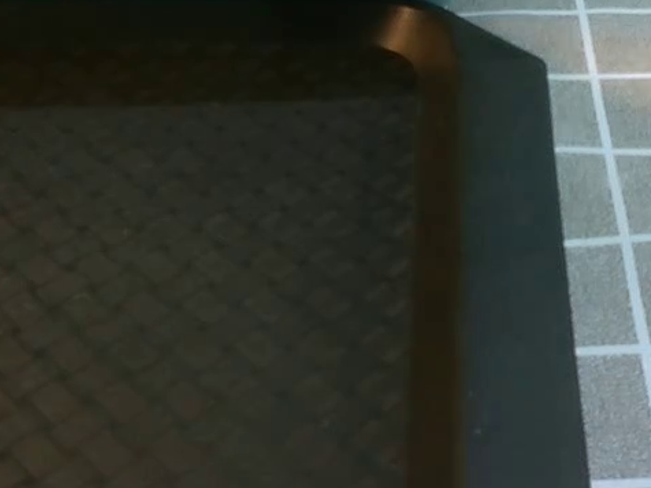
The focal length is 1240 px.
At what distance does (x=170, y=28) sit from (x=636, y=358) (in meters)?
0.203

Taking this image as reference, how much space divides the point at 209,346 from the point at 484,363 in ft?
0.275

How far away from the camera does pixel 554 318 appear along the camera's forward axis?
11.23 inches

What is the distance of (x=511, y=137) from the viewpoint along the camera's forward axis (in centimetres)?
33.8

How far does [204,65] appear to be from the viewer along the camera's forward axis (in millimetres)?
425

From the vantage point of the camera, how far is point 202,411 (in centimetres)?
31.5

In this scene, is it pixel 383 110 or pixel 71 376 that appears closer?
pixel 71 376

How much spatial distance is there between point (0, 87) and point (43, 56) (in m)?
0.018

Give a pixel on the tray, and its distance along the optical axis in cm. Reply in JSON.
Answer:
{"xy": [506, 295], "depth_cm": 29.3}

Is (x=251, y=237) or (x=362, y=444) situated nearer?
(x=362, y=444)

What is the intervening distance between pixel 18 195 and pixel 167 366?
8.9 cm

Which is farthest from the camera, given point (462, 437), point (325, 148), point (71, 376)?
point (325, 148)

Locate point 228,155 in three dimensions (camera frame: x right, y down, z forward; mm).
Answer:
(-29, -27, 390)

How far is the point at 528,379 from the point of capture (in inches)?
10.72

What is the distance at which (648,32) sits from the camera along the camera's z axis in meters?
0.429

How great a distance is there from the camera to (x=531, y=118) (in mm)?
344

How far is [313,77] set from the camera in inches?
16.34

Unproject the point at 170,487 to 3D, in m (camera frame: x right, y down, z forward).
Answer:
(-0.034, 0.055, 0.299)
